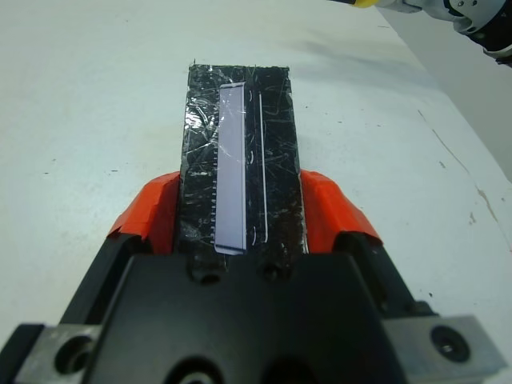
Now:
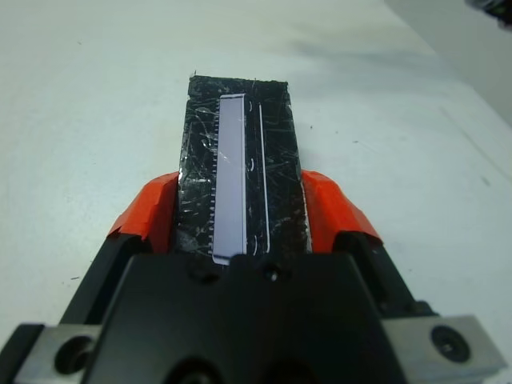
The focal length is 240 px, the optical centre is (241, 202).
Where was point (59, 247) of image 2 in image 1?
[105, 144]
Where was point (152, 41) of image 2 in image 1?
[191, 29]
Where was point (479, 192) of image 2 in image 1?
[429, 168]
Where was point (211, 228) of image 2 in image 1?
moved
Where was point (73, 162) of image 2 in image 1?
[120, 97]
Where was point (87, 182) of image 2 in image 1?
[129, 111]
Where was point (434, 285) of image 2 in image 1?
[371, 214]
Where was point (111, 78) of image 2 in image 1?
[155, 49]
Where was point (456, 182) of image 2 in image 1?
[411, 159]
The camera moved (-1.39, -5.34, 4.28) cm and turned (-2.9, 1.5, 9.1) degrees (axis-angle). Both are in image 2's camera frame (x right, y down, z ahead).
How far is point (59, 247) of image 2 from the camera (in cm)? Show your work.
In image 1: (105, 144)
Lens distortion: small
Without the rotation = (105, 144) rotated by (2.9, -1.5, -9.1) degrees = (86, 154)
Disparity in y = 154 - 247 = -93 px
Pixels from centre = 154 - 202 = -48 px
Depth = (focal length · move down - pixels from centre · move ahead) / disparity = (240 · (-5.34) - (-48) · 4.28) / (-93) = (-1281.6 - (-205.44)) / (-93) = -1076.16 / (-93) = 11.6 cm
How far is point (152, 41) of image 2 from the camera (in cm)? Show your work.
In image 1: (191, 29)
Lens distortion: small
Without the rotation = (191, 29) rotated by (2.9, -1.5, -9.1) degrees = (153, 20)
Disparity in y = 20 - 41 = -21 px
Pixels from centre = 20 - 202 = -182 px
Depth = (focal length · move down - pixels from centre · move ahead) / disparity = (240 · (-5.34) - (-182) · 4.28) / (-21) = (-1281.6 - (-778.96)) / (-21) = -502.64 / (-21) = 23.9 cm
